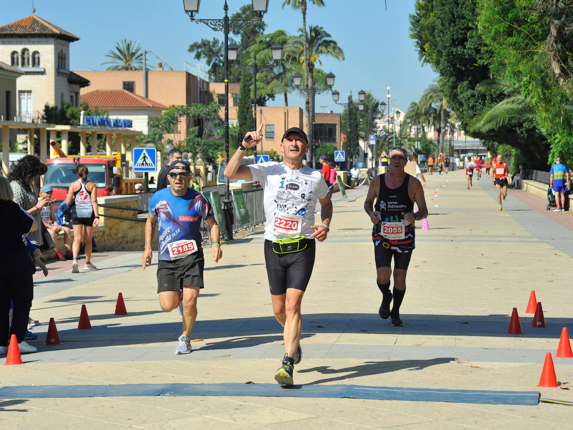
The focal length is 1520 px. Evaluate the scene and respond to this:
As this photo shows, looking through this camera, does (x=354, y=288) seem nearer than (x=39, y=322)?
No

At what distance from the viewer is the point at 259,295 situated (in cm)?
2046

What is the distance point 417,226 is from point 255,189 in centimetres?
622

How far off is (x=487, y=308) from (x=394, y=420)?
837 cm

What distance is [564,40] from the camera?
41272 mm

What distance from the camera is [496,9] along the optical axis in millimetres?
44436

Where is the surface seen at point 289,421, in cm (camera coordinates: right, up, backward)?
(2, -132, -975)

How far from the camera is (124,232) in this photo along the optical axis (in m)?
36.6

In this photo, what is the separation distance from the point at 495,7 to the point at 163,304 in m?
32.1

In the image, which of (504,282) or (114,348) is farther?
(504,282)

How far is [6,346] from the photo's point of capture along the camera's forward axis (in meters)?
14.3

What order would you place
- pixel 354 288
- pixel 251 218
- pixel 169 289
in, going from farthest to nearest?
pixel 251 218 → pixel 354 288 → pixel 169 289

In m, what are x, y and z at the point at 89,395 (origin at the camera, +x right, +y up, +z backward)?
(-1.43, -1.31, -11.07)

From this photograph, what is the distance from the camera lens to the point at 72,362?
13440 mm

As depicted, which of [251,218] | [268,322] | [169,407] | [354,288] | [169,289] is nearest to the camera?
[169,407]

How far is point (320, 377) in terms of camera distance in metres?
12.0

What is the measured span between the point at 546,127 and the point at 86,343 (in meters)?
35.7

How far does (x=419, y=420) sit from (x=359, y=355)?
366cm

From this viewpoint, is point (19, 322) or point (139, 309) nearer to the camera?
point (19, 322)

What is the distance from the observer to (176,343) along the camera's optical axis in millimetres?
14787

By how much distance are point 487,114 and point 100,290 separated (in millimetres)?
55731

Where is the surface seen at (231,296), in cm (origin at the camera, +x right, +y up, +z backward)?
(-74, -109, -2047)

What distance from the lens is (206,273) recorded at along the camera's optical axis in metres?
25.1
